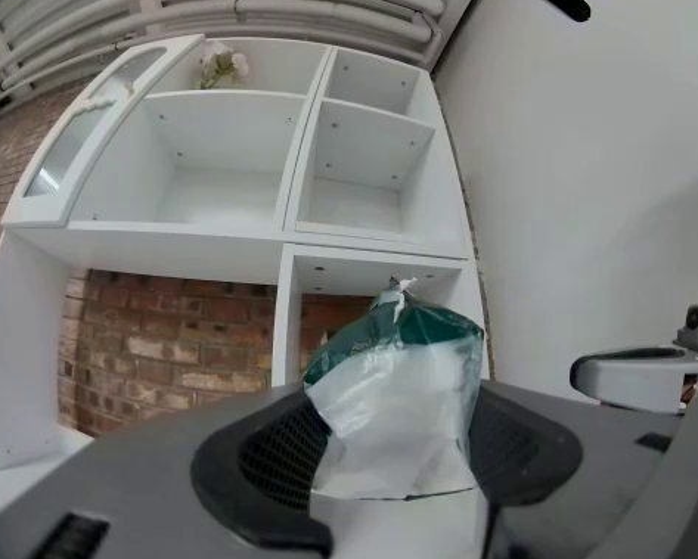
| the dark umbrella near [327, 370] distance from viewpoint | not visible |
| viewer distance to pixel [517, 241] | 0.57 m |
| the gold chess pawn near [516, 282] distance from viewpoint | not found |
